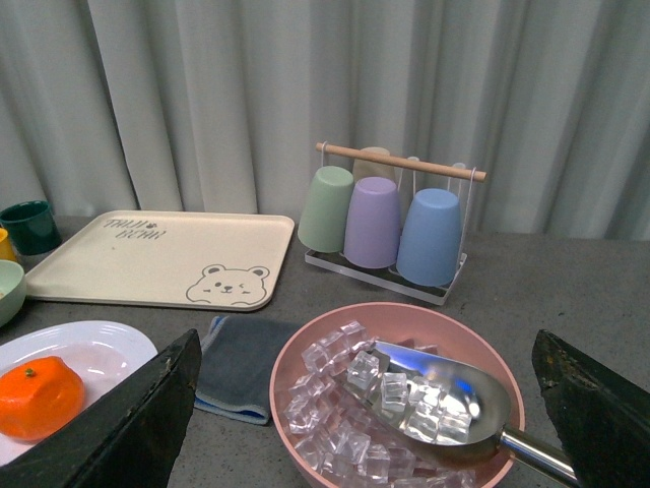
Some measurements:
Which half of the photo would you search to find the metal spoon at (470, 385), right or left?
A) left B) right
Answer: B) right
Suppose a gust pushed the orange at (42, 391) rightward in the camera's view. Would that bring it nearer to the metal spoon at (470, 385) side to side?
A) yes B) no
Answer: A) yes
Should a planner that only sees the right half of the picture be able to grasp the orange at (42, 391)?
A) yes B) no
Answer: B) no
